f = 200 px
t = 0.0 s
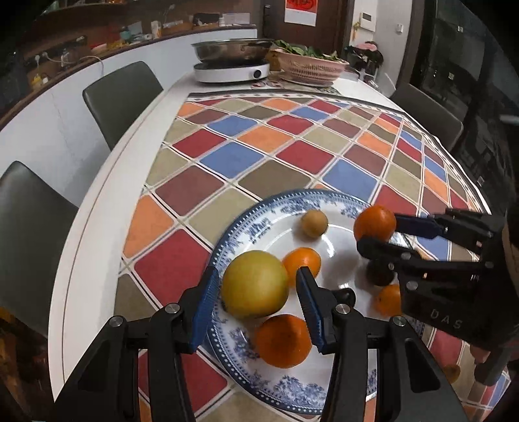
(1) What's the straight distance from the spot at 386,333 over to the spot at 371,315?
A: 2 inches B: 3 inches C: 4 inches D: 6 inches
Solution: C: 4 inches
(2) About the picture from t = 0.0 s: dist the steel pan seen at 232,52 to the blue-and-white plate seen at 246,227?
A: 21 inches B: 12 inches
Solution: A: 21 inches
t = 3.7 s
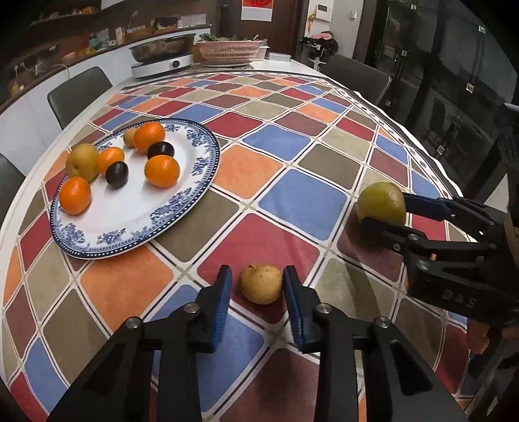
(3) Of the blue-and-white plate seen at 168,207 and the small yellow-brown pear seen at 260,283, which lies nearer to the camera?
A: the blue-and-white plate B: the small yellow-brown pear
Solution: B: the small yellow-brown pear
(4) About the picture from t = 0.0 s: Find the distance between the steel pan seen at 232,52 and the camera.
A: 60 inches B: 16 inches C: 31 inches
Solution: B: 16 inches
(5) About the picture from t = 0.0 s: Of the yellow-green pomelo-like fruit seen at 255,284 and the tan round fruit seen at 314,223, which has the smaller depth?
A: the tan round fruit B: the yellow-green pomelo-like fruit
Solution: B: the yellow-green pomelo-like fruit
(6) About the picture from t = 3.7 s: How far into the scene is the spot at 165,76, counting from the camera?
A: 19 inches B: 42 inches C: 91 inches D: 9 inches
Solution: A: 19 inches
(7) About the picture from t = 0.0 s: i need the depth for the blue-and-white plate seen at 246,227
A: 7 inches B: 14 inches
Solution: A: 7 inches
